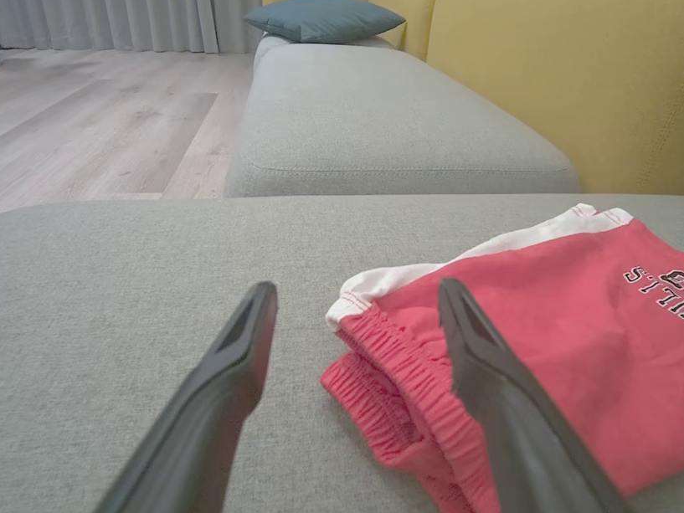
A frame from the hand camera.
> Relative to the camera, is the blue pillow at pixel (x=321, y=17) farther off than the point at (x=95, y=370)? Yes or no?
Yes.
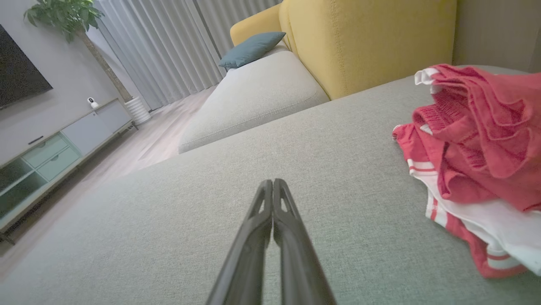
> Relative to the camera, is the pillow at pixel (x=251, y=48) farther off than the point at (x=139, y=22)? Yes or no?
No.
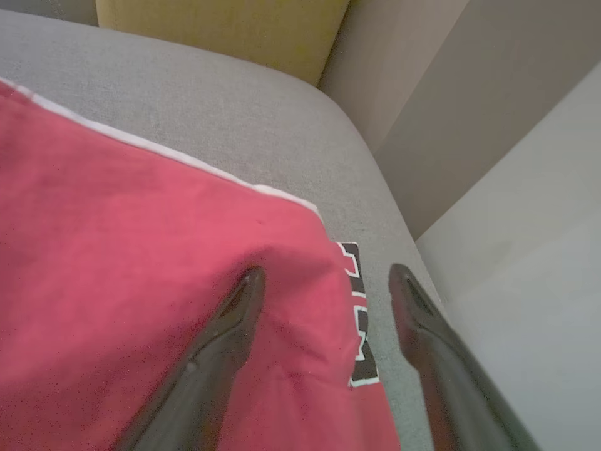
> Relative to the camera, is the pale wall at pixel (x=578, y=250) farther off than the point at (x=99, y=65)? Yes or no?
Yes.
